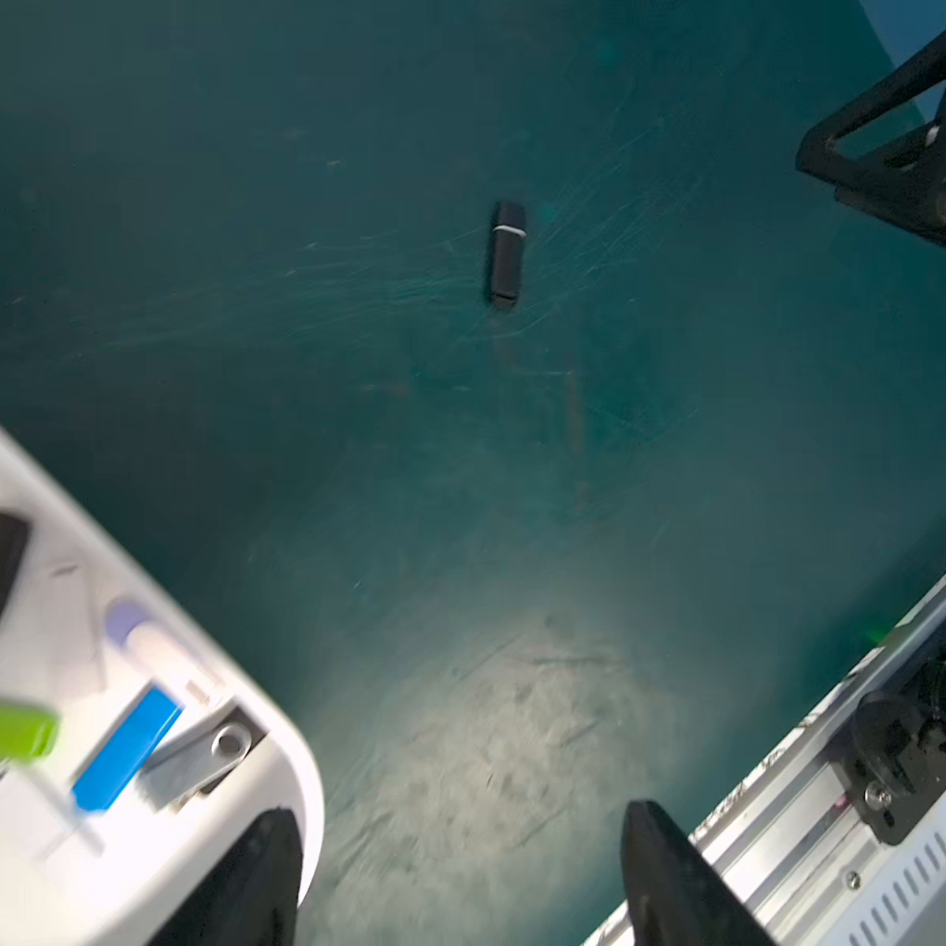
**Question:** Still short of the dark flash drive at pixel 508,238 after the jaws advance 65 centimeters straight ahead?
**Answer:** No.

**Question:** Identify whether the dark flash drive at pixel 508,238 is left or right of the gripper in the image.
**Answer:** For the dark flash drive at pixel 508,238, it's right.

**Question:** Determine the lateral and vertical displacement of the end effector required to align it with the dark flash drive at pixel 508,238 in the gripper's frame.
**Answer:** To line the gripper up with the dark flash drive at pixel 508,238 in its own frame, it should move 2.4 centimeters right and 7.4 centimeters up.

